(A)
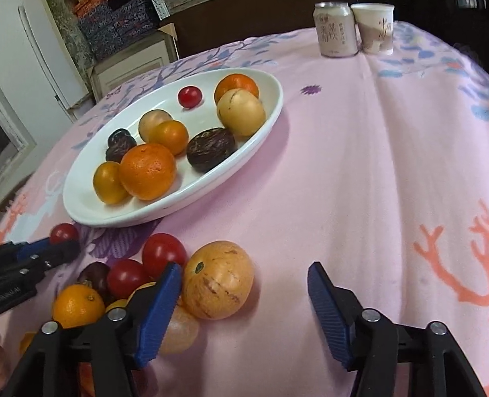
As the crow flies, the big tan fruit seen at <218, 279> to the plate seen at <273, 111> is 0.132 m.
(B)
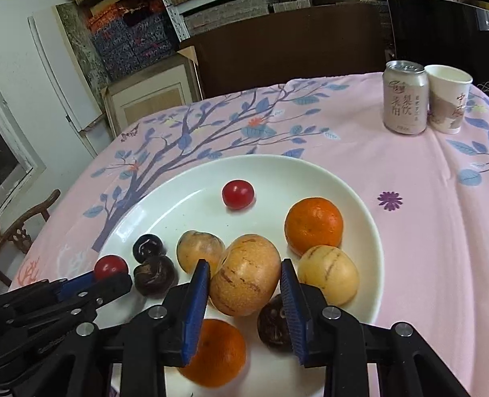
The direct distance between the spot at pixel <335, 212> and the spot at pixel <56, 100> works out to 1.460 m.
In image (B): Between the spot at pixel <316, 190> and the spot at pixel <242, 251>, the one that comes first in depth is the spot at pixel <242, 251>.
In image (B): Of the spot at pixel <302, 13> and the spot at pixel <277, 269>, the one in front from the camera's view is the spot at pixel <277, 269>.
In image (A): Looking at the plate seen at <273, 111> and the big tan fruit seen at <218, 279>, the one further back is the plate.
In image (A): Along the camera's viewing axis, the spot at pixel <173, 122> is 0.216 m out.
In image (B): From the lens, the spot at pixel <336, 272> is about 0.132 m away.
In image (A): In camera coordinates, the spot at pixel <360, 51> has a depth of 0.326 m.
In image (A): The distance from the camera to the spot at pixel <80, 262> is 0.189 m.
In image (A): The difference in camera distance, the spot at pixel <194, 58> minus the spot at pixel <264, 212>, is 0.346 m.
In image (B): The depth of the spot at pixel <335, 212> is 0.167 m.
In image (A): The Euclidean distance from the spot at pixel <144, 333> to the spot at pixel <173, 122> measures 0.191 m.
